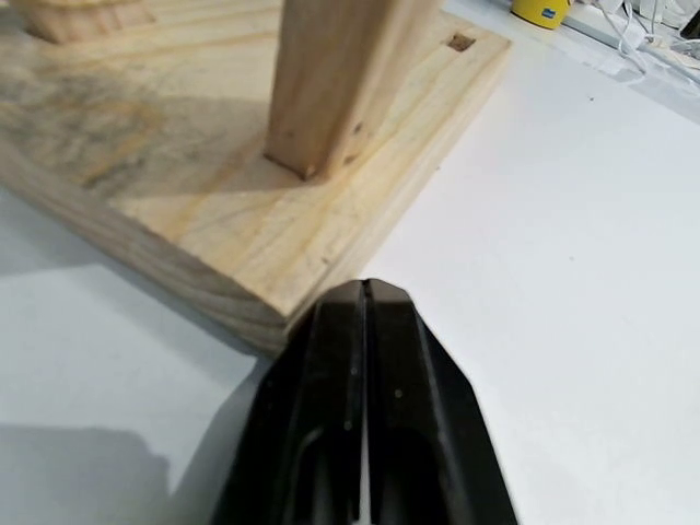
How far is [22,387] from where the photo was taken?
71 millimetres

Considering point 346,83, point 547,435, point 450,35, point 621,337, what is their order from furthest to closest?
point 450,35 > point 621,337 > point 547,435 > point 346,83

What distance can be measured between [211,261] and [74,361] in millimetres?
41

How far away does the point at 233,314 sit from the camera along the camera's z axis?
8.0 cm

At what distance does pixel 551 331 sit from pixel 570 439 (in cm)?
3.5

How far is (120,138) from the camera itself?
0.085 metres

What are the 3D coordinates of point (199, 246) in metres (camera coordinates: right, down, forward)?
(-0.034, -0.007, 0.072)

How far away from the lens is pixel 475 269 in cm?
12.0

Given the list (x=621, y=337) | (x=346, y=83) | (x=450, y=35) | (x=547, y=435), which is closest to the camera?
(x=346, y=83)

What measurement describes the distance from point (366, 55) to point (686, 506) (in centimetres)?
13.9

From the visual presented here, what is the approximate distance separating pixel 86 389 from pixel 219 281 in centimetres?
3.8

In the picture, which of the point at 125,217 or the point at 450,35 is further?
the point at 450,35

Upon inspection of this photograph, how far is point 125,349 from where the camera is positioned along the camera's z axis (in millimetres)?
79

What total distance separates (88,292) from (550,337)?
0.451ft

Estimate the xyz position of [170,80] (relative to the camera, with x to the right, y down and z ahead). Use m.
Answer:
(-0.060, -0.064, 0.107)

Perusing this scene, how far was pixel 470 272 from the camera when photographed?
119 mm

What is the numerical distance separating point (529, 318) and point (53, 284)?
5.52 inches

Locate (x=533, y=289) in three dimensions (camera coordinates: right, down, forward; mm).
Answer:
(66, 4, 123)

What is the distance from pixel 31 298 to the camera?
0.264 feet

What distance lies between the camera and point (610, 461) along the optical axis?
91 mm

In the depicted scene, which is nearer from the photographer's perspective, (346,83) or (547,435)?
(346,83)

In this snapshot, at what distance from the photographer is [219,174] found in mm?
85

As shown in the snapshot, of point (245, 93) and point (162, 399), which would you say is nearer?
point (162, 399)
